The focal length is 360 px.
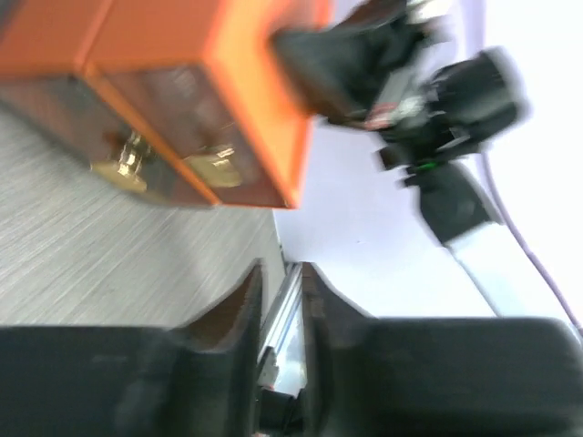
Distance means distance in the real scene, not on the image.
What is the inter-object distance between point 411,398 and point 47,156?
0.285 meters

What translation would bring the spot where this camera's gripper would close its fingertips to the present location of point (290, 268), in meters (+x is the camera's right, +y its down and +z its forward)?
(-0.001, 0.081, 0.595)

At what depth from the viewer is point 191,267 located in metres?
0.409

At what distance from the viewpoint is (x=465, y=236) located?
0.339 meters

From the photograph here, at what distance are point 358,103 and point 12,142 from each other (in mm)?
232

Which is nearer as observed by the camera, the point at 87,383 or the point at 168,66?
the point at 87,383

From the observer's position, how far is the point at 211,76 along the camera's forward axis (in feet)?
0.556

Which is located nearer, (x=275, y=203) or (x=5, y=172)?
(x=5, y=172)

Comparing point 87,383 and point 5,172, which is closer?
point 87,383

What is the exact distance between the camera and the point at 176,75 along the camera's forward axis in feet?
0.561

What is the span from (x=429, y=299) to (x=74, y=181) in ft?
2.221

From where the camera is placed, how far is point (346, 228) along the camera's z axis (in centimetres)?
71.1

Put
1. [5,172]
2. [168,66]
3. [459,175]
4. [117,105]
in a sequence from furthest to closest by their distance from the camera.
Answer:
1. [459,175]
2. [5,172]
3. [117,105]
4. [168,66]

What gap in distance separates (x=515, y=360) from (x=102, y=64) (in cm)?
20.4

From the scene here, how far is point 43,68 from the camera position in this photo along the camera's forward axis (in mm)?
181

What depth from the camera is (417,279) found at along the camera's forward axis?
2.363 feet

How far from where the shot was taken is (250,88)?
202mm

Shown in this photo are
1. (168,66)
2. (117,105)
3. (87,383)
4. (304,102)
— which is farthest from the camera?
(304,102)

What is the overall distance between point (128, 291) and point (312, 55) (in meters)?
0.251

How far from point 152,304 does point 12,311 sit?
132 millimetres

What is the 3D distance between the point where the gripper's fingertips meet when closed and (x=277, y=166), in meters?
0.116

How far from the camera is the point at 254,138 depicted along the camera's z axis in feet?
0.713

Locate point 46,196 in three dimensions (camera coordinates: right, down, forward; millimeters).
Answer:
(-169, -17, 244)

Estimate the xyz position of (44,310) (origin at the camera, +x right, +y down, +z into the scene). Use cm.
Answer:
(-17.2, 6.3, 24.5)

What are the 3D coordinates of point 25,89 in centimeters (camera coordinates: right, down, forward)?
(-14.8, -7.3, 19.6)

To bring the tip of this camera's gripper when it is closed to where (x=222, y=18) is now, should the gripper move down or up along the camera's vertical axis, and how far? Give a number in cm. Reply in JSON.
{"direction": "up", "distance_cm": 11.4}

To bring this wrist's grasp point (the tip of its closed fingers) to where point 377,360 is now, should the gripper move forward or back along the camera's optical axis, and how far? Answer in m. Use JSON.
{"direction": "back", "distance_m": 0.113}
